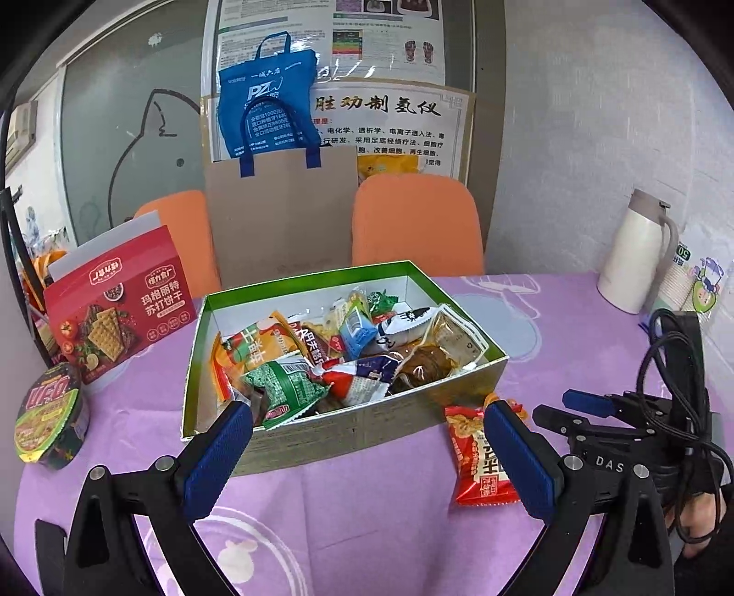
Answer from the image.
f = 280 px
Q: In this picture, how far from the camera is the green-rimmed cardboard box located at (348, 431)? (Unit: cm) Digits only.
A: 20.5
Q: dist the paper bag located at (280, 211) to the red snack packet located at (477, 463)? (Unit: cm) Digits only.
A: 72.3
Q: Which is the far one, the paper bag located at (280, 211) or the red snack packet located at (477, 463)?
A: paper bag
Q: Need to know the nearer one: the spot at (608, 364) or the spot at (371, 206).
A: spot at (608, 364)
Q: Of the spot at (409, 379) and the spot at (322, 103), is the latter farther from the camera? Answer yes or no.
A: Yes.
